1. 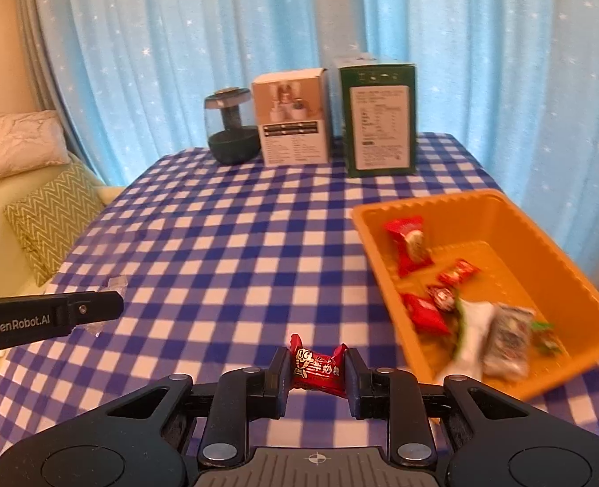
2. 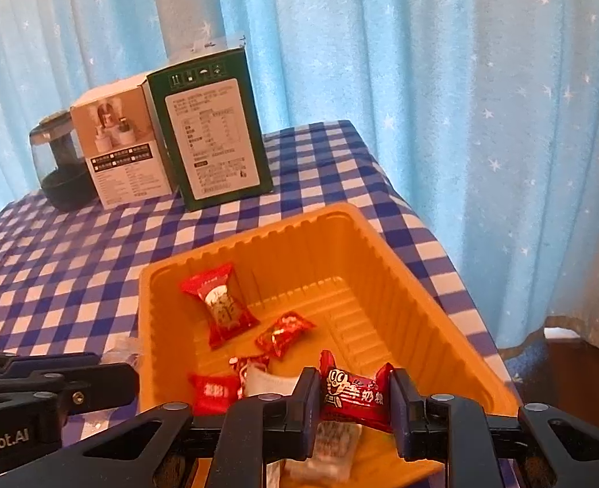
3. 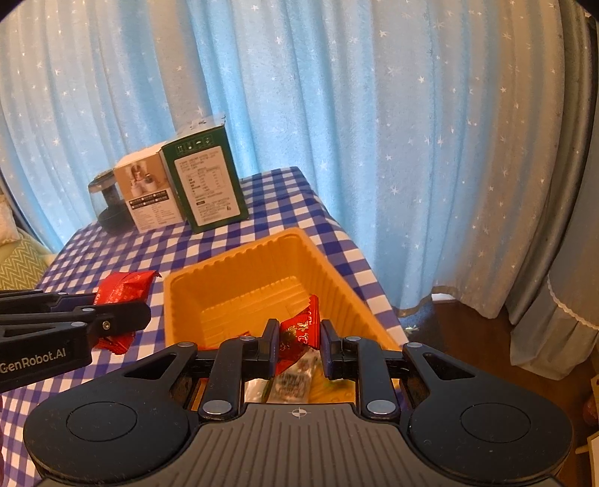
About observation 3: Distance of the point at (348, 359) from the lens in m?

0.092

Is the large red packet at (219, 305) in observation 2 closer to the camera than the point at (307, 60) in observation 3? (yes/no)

Yes.

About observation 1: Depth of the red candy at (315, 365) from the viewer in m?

0.129

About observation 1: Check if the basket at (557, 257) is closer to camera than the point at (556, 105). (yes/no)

Yes.

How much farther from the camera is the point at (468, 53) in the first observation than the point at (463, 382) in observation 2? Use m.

0.382

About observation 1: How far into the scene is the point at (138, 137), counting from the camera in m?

1.227

